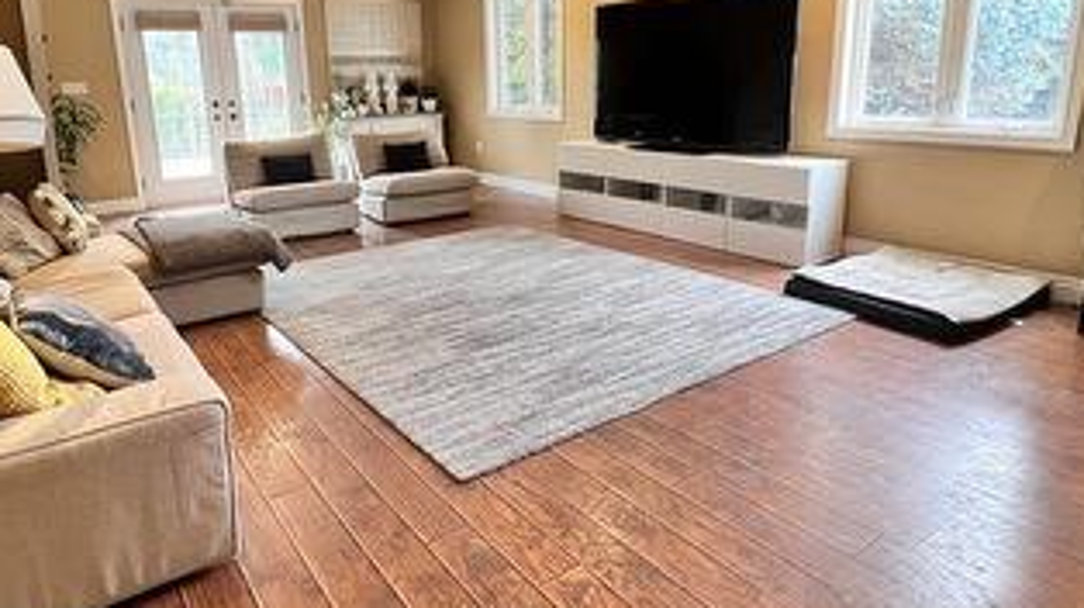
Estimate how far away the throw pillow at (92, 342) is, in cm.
182.8
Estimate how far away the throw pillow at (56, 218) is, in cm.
325.0
